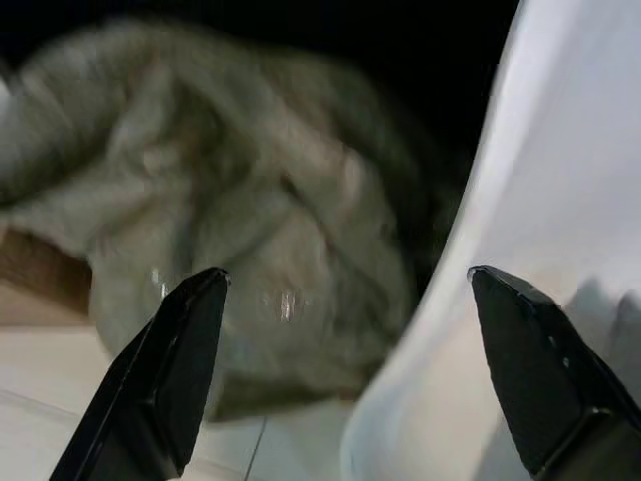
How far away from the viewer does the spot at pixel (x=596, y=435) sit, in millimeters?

67

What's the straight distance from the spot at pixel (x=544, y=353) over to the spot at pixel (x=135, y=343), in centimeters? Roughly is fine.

8

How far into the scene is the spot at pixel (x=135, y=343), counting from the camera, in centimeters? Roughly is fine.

8

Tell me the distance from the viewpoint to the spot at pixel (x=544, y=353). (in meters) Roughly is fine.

0.08

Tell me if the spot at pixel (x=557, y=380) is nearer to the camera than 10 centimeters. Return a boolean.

True

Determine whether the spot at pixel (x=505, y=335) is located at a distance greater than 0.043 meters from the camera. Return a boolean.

True

